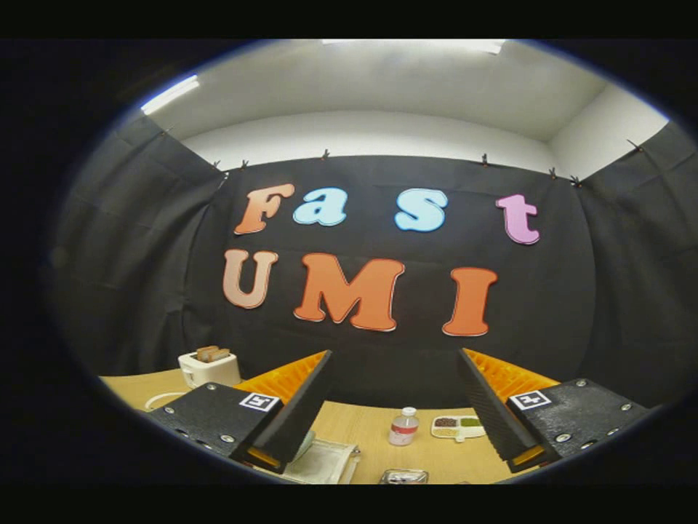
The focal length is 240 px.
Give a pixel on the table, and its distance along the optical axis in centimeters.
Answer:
(369,429), 56.2 centimeters

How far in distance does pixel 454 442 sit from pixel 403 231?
856 mm

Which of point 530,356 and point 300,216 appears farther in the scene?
point 300,216

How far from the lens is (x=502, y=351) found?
664 millimetres

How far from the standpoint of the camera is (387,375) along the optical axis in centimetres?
74.9

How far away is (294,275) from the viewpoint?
931 millimetres

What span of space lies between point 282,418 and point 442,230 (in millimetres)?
870

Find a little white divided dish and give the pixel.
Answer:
(457, 426)

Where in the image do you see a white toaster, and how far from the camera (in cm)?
(207, 369), 54.7 cm

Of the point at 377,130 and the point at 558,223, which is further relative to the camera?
the point at 377,130

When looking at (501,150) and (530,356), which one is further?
(501,150)

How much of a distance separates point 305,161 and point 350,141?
53.1 cm

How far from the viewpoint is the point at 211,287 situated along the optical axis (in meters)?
1.06

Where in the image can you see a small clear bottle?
[404,426]

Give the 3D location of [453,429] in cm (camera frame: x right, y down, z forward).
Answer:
(29.8, 60.8, 51.3)

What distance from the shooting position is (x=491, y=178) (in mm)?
850

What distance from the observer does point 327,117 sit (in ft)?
5.12

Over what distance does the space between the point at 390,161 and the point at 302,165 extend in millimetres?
440

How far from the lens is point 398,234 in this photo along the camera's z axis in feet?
2.85

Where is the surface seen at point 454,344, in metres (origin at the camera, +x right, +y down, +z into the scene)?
(0.355, 0.330, 0.720)

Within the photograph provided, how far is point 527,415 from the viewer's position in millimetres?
48
